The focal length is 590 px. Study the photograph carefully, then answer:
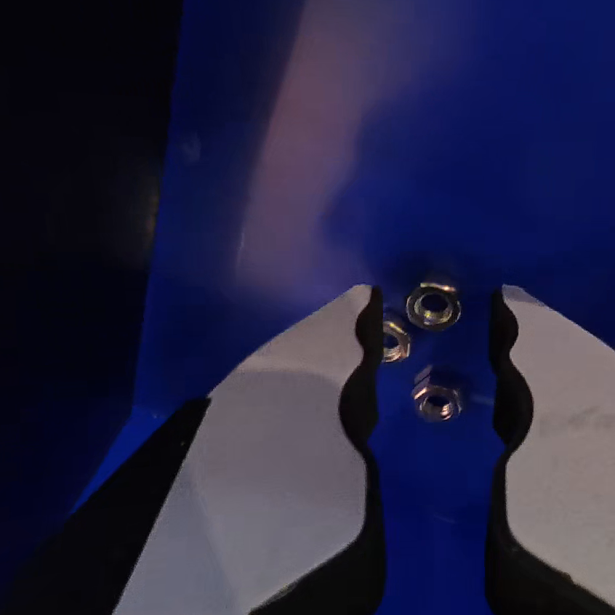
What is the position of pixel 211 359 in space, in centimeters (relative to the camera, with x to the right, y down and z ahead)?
(-2.5, 1.6, 17.9)

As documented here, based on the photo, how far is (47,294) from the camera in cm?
11.8

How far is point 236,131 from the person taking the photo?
139 millimetres

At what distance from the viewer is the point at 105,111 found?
115mm

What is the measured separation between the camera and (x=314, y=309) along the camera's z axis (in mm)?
158

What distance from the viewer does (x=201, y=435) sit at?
0.296ft

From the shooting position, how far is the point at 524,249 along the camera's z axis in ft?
0.429

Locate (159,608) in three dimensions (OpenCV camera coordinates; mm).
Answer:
(-15, 33, 67)

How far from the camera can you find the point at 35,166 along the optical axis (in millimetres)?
102

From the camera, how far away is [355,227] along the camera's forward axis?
5.60 inches

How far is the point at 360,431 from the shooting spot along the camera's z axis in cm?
10.2
